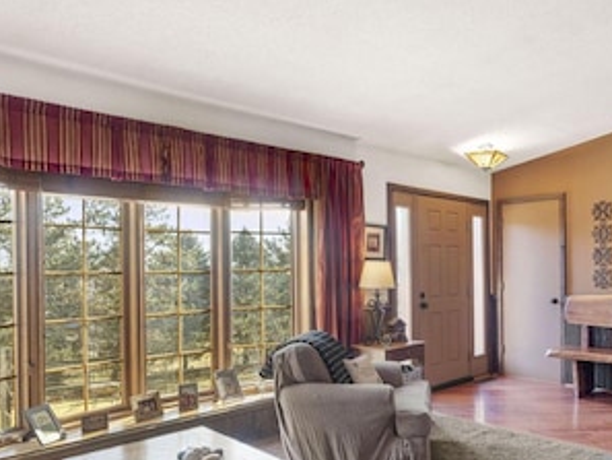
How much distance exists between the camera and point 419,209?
5.42m

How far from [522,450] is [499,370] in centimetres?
271

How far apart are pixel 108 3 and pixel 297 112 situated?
1.71 m

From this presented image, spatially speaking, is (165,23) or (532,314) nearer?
(165,23)

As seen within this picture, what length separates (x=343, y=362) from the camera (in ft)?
10.8

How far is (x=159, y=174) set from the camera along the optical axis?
3611 millimetres

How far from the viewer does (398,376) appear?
3.82 meters

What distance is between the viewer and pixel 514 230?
233 inches

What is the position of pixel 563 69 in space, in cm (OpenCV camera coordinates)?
(178, -109, 359)

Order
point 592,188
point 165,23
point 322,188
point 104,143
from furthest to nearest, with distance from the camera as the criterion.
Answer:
point 592,188, point 322,188, point 104,143, point 165,23

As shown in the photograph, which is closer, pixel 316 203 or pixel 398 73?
pixel 398 73

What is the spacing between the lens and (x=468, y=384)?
18.2 ft

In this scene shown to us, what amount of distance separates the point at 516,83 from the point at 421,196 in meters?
1.83

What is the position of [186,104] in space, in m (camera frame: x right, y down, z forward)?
(-0.77, -0.83, 3.89)

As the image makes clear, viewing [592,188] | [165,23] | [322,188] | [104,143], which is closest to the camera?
[165,23]

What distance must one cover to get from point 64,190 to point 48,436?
137 cm

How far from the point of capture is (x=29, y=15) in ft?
9.17

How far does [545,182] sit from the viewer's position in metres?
5.65

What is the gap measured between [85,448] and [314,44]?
102 inches

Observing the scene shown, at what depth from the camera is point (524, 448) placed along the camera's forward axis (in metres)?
3.40

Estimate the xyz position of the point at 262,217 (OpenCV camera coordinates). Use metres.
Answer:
(-0.30, -0.08, 4.30)

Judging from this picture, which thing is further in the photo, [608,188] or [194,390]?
[608,188]

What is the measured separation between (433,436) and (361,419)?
882mm
